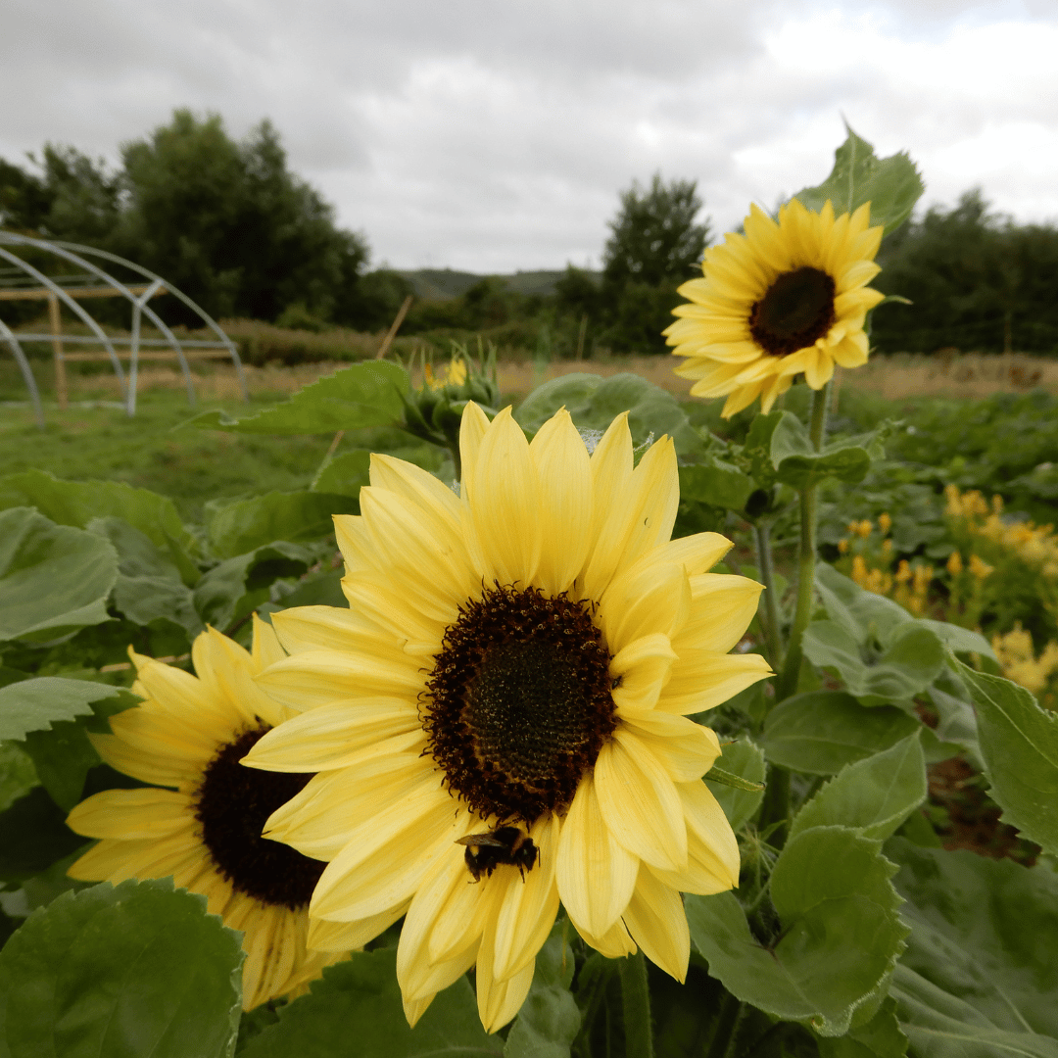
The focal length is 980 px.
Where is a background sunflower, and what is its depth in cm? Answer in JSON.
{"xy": [207, 805], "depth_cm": 42.1}
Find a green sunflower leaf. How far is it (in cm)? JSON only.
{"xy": [327, 405], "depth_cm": 45.9}
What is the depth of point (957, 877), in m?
0.438
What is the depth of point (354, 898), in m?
0.305
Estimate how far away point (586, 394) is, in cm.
46.4
